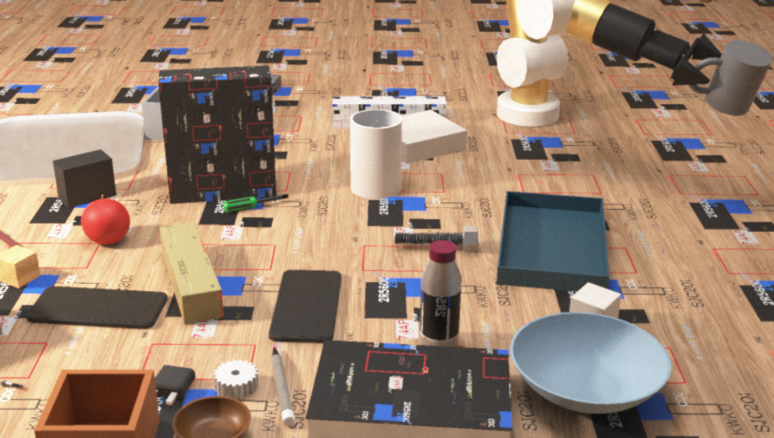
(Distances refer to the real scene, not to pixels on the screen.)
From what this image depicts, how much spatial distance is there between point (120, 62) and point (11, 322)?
0.984 meters

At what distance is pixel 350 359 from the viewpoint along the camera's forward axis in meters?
1.086

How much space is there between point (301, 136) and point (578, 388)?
31.50 inches

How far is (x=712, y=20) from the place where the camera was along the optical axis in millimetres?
2400

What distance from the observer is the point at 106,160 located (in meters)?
1.482

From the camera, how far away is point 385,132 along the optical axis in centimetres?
146.9

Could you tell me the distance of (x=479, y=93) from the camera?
6.336 ft

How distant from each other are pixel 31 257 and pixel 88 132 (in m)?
0.493

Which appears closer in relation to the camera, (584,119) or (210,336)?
(210,336)

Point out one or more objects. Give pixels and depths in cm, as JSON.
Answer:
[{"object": "marker", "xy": [282, 389], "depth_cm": 107.2}, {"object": "phone", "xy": [306, 307], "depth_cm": 122.6}]

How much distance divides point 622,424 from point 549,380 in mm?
97

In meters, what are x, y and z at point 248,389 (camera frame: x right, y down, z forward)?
(-0.149, 0.183, 1.081)

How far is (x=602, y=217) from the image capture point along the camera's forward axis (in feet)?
4.626

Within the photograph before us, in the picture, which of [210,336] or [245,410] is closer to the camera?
[245,410]

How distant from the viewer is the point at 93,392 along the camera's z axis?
1.016 meters

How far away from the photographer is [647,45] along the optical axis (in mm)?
1426

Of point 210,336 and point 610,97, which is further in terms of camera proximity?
point 610,97

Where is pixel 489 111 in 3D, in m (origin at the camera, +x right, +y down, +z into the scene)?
(0.189, -0.197, 1.845)
